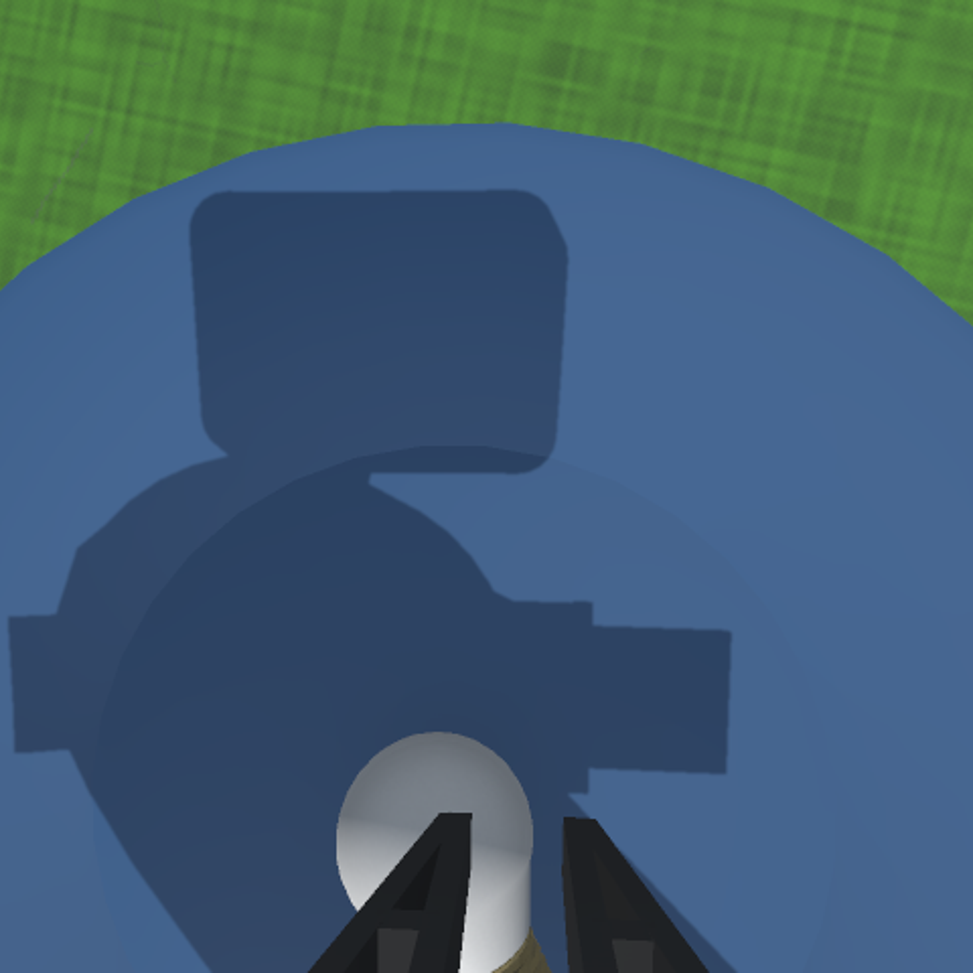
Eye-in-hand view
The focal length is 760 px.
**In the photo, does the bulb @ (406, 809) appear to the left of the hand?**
yes

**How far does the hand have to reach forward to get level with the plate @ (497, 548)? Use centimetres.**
3.6 centimetres forward.

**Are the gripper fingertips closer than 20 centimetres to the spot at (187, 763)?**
yes

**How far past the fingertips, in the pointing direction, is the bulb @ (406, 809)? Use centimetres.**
0.8 centimetres from the fingertips.

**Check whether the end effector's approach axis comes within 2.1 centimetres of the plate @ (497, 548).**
no

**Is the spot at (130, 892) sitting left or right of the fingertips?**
From what I can see, left.

